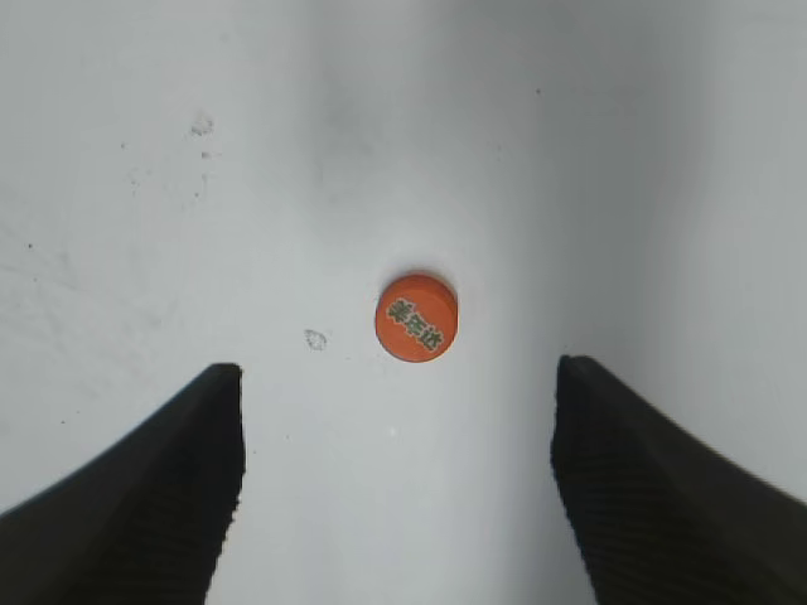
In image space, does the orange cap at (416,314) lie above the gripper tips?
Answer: Yes.
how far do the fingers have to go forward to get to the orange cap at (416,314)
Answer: Roughly 8.8 centimetres.
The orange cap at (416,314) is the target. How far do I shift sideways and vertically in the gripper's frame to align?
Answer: Right: 0.7 centimetres, down: 2.5 centimetres.
